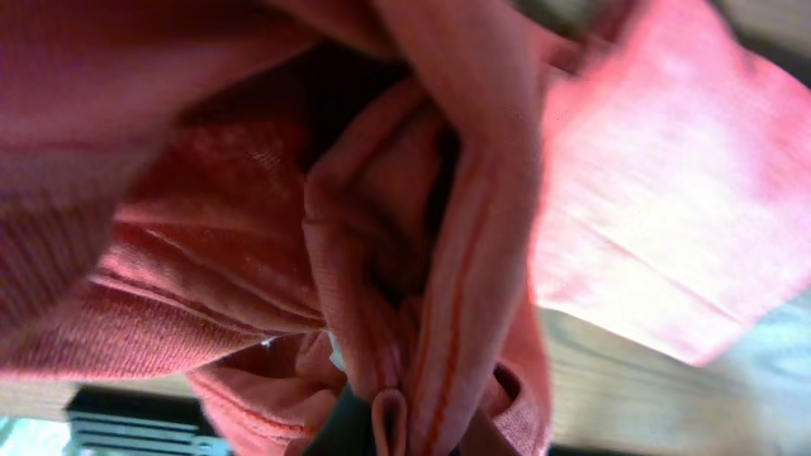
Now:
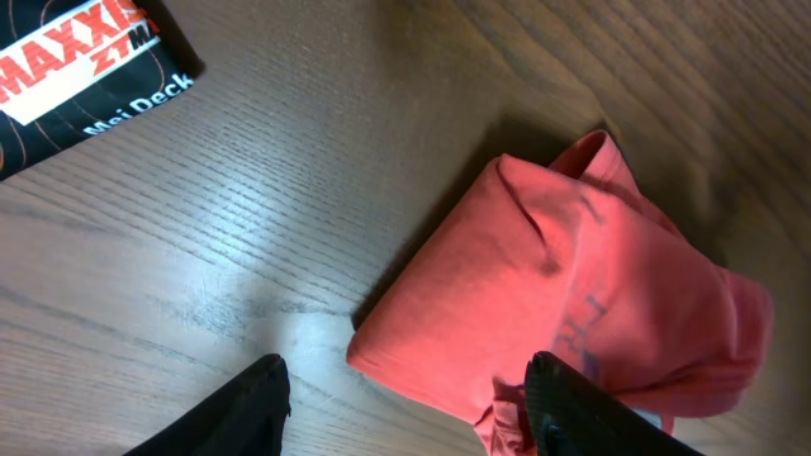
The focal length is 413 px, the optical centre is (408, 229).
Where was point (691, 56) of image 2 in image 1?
out of view
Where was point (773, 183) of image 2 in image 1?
out of view
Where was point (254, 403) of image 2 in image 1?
on the gripper
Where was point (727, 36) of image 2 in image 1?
out of view
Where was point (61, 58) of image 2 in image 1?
out of view
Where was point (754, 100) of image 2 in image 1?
out of view
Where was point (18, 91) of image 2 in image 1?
out of view
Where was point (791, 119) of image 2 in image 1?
out of view
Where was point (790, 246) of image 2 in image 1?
out of view
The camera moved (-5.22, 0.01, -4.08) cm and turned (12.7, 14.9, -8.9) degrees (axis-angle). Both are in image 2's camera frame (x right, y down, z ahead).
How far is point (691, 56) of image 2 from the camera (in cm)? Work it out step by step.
Match in image 1: out of view, so can't triangulate
Depth ≈ 25.0 cm
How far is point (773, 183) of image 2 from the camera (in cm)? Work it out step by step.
Match in image 1: out of view, so can't triangulate
Depth ≈ 29.7 cm
